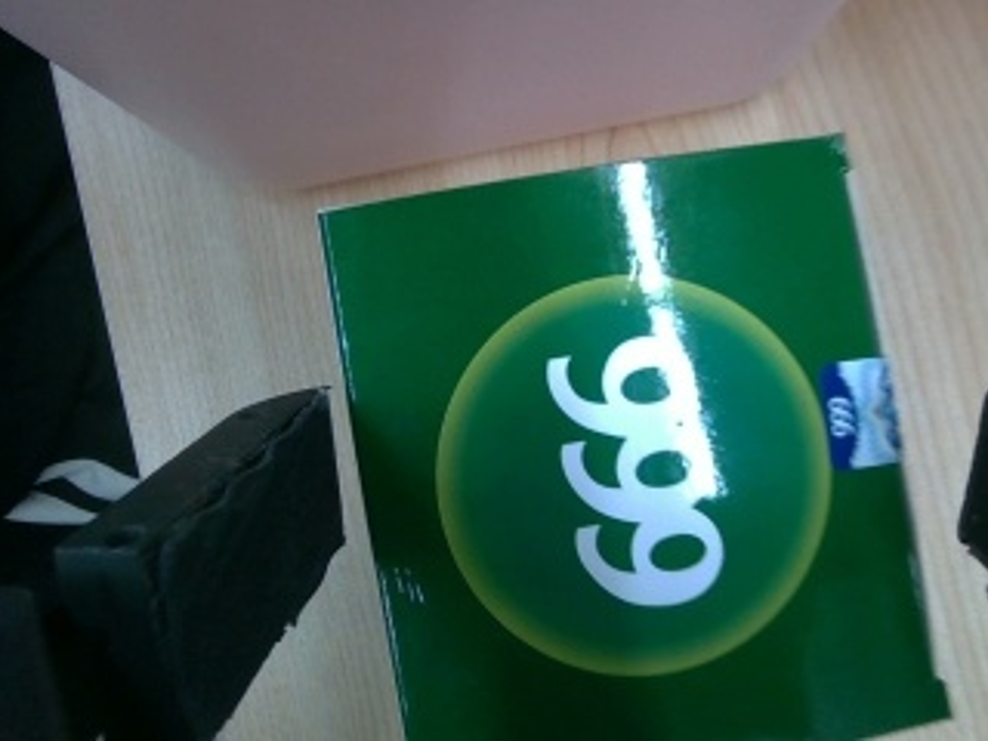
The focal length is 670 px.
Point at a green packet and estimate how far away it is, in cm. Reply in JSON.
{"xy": [619, 378], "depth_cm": 9.1}
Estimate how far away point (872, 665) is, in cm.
9.3
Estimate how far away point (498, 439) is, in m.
0.090
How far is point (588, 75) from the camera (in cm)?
13.4
